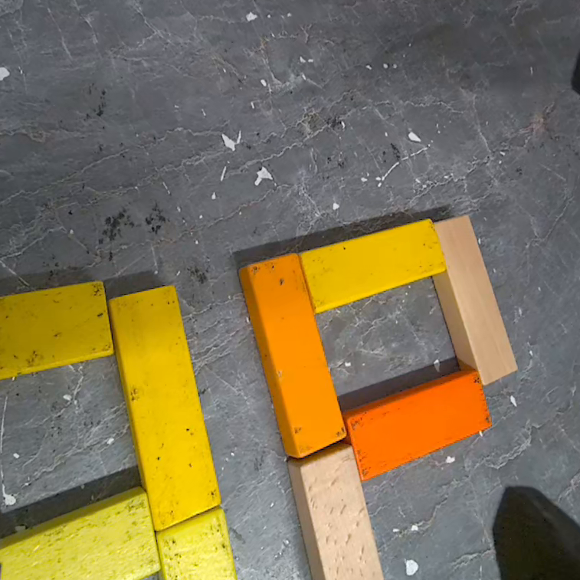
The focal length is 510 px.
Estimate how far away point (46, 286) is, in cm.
22.3
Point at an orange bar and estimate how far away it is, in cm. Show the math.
Pixel: (274, 284)
Edge pixels: (262, 364), (322, 348)
Size in pixels = sqrt((322 - 262)^2 + (364 - 348)^2) = 62 px
Physical size ≈ 3.1 cm
Depth = focal length * physical size / size in pixels = 510 * 3.1 / 62 = 25.5 cm
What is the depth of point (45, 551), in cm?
19.1
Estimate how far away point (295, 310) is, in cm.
25.2
